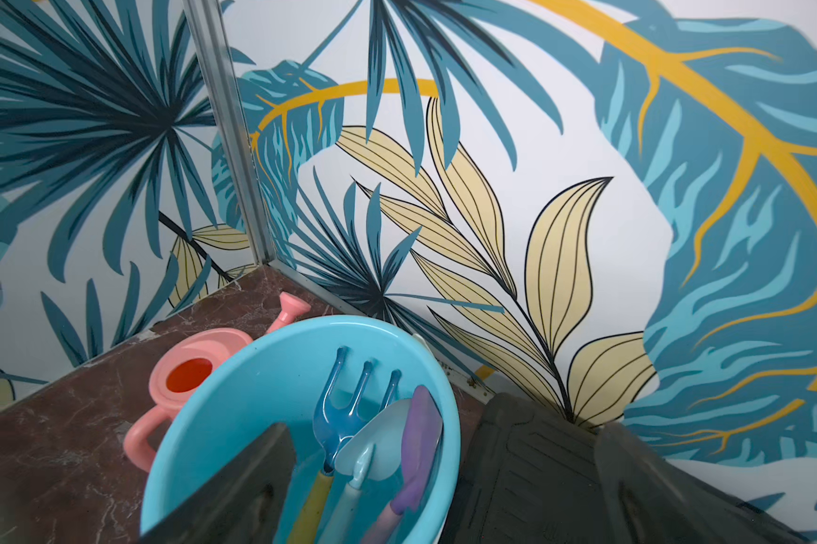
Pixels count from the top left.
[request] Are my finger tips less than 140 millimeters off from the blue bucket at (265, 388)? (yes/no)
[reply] no
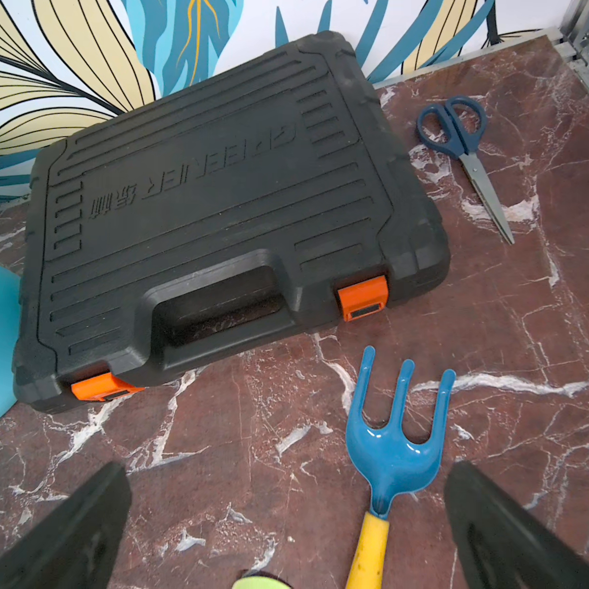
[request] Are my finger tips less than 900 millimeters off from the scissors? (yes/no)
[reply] yes
